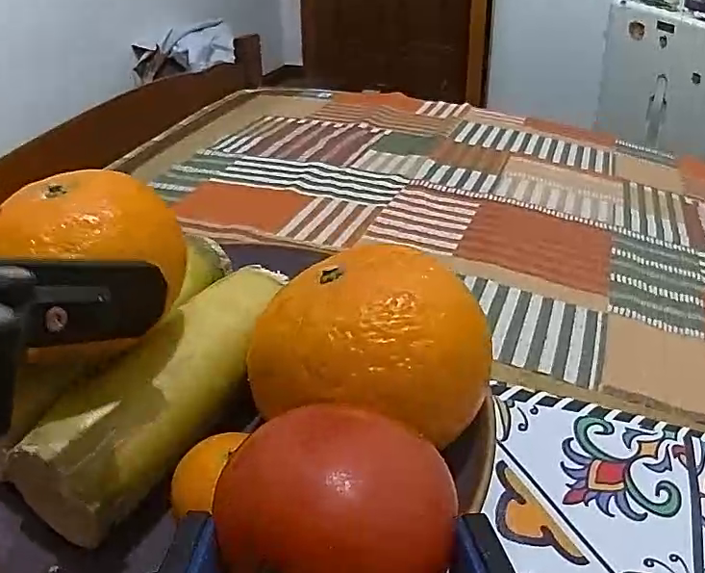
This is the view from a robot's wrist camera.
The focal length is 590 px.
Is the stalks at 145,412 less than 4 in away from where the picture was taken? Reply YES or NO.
NO

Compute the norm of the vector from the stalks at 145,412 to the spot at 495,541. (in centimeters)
~9.9 cm

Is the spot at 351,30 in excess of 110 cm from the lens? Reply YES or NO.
YES

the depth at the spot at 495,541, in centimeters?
~9.9 cm

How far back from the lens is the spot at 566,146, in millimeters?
~1017 mm

